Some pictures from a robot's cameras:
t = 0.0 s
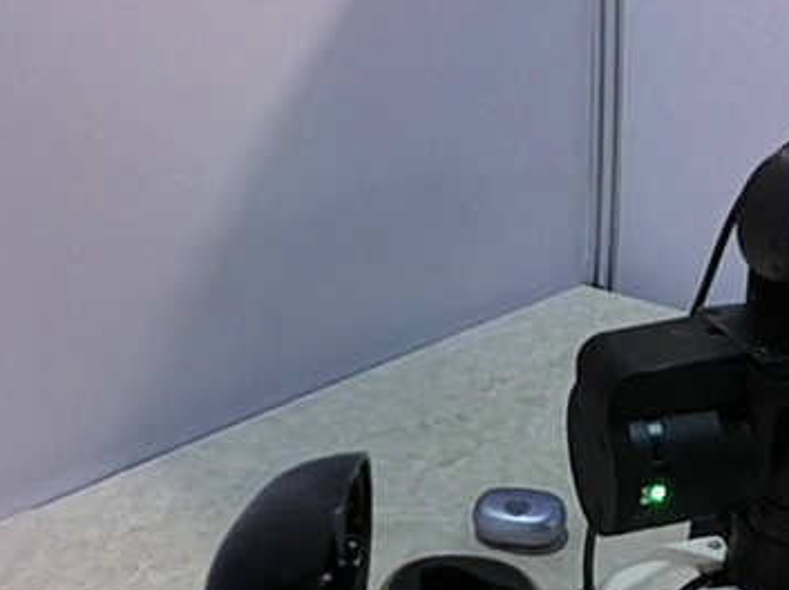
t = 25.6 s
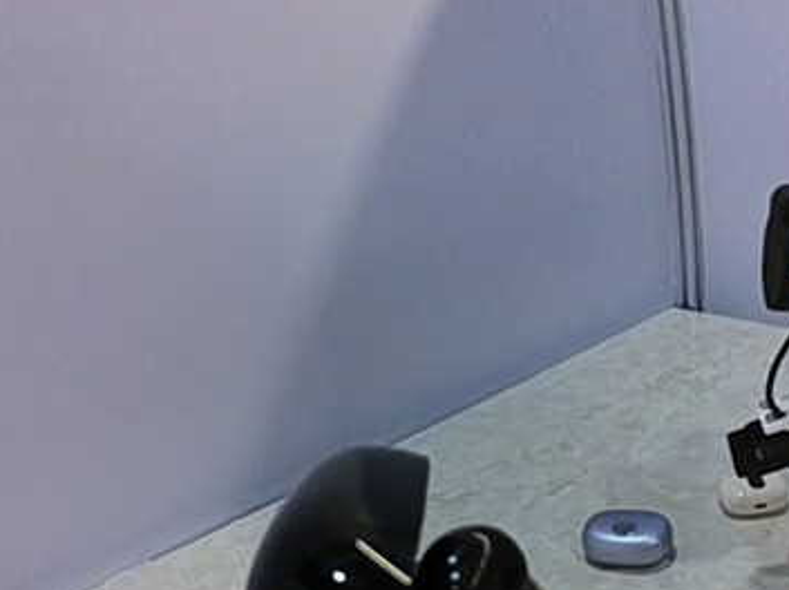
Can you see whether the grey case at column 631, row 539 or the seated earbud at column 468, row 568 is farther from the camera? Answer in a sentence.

Of the grey case at column 631, row 539 and the seated earbud at column 468, row 568, the one with the larger depth is the grey case.

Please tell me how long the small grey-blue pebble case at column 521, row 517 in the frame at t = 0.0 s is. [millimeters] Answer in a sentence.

The object referred to as the small grey-blue pebble case at column 521, row 517 in the frame at t = 0.0 s is roughly 63 mm long.

